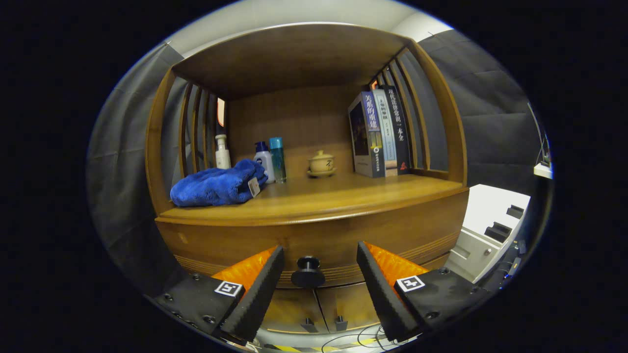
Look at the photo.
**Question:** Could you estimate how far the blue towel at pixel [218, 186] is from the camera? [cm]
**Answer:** 22.5

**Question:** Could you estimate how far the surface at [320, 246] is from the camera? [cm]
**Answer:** 19.6

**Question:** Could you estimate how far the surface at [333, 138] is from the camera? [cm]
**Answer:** 53.4

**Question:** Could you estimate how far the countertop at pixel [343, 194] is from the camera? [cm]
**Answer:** 25.6

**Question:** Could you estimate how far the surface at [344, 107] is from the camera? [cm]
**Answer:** 51.7

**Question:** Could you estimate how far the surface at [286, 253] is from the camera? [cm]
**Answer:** 19.5

